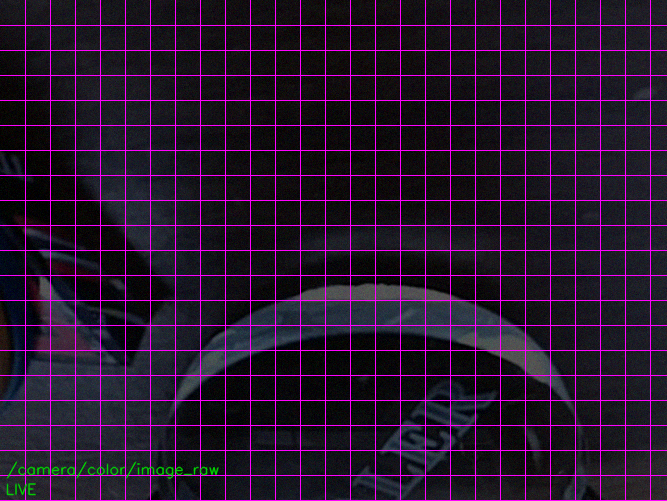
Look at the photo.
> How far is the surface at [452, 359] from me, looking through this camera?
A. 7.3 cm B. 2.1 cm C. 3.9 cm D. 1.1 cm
A
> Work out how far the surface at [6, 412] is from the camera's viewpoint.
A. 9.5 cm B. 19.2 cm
A
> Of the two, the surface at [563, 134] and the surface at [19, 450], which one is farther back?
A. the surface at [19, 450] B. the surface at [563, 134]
A
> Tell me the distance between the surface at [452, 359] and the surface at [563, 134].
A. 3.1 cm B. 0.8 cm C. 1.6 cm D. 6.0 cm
A
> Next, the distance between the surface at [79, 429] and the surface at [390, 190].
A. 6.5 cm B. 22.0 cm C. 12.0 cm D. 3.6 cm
A
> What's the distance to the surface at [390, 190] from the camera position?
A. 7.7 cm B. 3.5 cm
A
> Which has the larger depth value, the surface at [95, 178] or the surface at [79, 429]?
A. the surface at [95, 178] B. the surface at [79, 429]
B
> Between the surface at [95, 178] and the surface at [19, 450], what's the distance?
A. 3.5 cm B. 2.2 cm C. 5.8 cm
C
